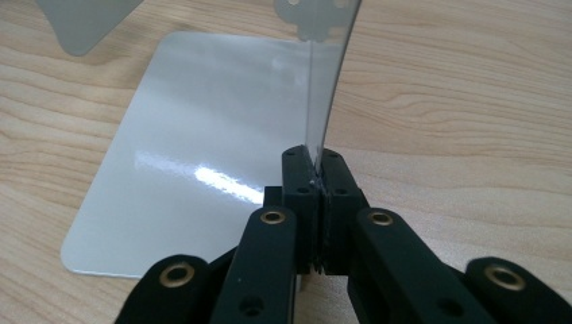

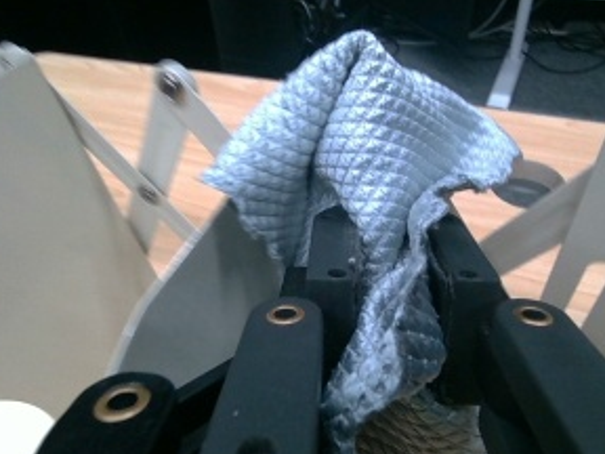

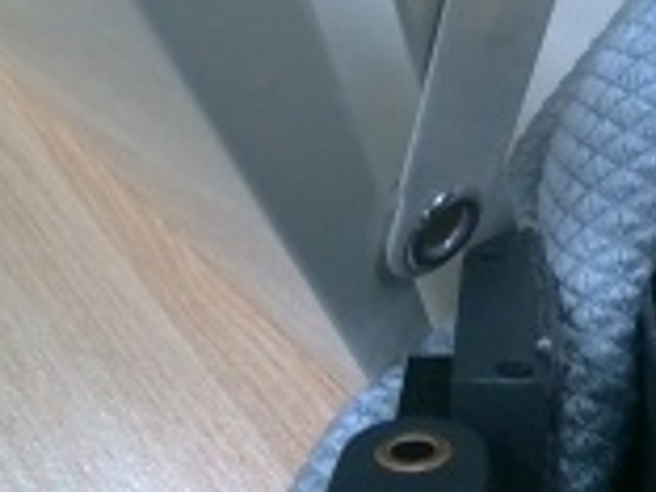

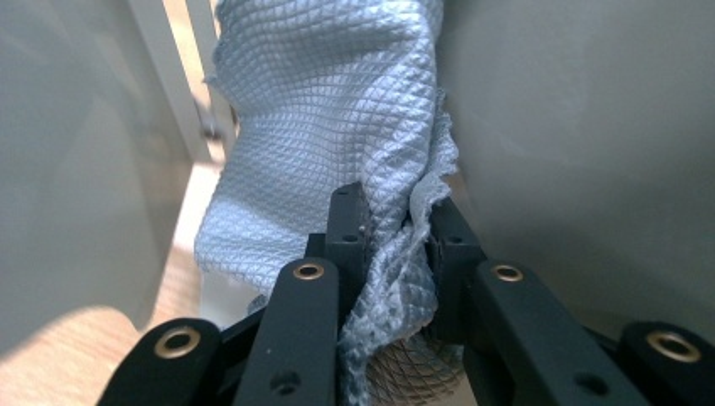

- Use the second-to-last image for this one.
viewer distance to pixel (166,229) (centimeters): 16
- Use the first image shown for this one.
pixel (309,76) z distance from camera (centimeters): 15
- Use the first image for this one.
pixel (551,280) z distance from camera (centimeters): 10
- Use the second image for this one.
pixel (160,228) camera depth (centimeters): 31
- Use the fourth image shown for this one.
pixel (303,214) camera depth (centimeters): 13
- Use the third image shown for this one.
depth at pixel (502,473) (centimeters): 8
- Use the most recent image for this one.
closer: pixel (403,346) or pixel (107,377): pixel (403,346)
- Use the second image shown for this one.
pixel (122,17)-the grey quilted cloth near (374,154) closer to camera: grey quilted cloth near (374,154)
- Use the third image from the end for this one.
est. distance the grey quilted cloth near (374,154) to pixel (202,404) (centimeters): 6
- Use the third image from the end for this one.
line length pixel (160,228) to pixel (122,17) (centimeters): 111
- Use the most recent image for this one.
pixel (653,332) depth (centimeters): 6
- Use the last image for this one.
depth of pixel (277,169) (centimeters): 13
